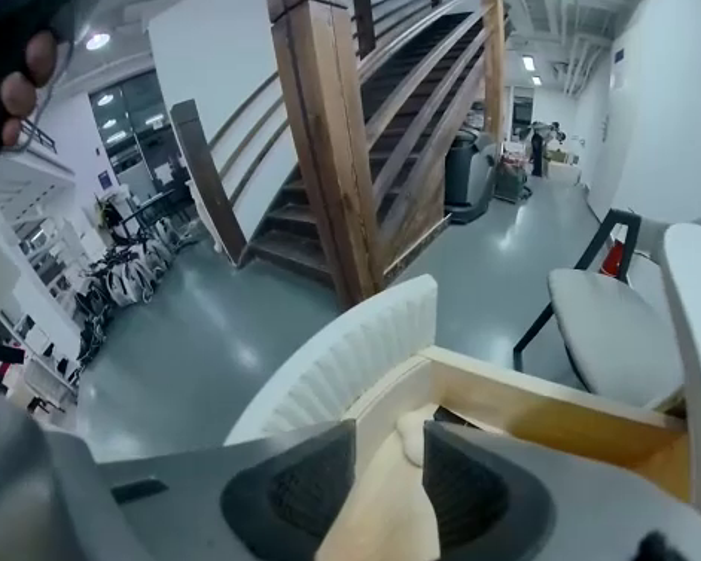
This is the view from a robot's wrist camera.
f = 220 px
By my estimate, the spot at pixel 313,491 is 7 centimetres from the camera.
The spot at pixel 429,191 has a depth from the camera of 134 centimetres.
The estimated depth of the spot at pixel 512,241 from the camera is 141 centimetres.
Comparing how far the spot at pixel 421,295 and the spot at pixel 505,226 are from the camera, the nearer is the spot at pixel 421,295.
The straight-line distance between the spot at pixel 313,491 and the spot at pixel 505,226 is 209 centimetres.
